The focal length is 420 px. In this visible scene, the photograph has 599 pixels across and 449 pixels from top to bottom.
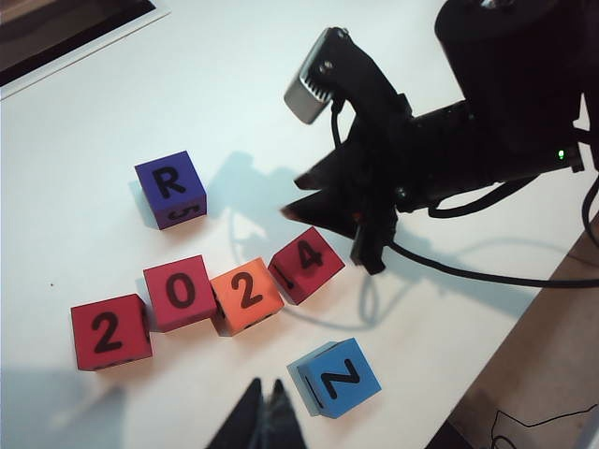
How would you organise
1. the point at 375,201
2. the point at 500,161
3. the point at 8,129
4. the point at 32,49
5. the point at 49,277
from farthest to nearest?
the point at 32,49, the point at 8,129, the point at 49,277, the point at 375,201, the point at 500,161

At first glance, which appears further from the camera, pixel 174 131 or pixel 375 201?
pixel 174 131

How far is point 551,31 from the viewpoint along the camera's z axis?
181 mm

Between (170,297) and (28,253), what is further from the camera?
(28,253)

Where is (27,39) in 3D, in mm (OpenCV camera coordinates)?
(-311, -207, 472)

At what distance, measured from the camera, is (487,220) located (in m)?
0.519

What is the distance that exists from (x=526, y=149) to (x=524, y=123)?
2.0 cm

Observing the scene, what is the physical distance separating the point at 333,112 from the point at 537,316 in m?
1.307

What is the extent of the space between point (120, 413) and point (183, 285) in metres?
0.125

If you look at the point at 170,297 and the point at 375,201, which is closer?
the point at 375,201

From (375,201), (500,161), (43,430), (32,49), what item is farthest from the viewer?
(32,49)

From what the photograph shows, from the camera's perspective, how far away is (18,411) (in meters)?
0.357

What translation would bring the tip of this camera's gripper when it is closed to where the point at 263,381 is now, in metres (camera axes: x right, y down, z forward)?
(-0.033, 0.110, 0.310)

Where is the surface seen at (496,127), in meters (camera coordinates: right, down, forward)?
(0.102, -0.053, 0.230)

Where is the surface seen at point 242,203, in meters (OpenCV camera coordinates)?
(-0.070, -0.024, 0.461)

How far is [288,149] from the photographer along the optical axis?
496mm

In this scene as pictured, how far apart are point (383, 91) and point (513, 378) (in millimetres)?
1242

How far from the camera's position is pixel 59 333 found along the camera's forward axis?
383mm

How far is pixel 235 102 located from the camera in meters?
0.502

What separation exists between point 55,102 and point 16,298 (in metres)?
0.210

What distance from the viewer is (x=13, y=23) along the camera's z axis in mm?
475

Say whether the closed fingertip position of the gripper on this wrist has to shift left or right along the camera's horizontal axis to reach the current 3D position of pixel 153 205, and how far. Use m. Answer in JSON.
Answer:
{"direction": "left", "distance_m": 0.131}

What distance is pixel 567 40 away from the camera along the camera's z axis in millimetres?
184

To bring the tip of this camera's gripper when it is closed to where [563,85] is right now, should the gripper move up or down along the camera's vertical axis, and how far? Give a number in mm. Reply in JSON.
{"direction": "up", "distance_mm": 103}

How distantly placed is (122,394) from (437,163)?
0.328 m

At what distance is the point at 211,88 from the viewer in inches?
19.72

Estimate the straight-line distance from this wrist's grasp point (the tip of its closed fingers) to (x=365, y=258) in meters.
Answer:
0.169
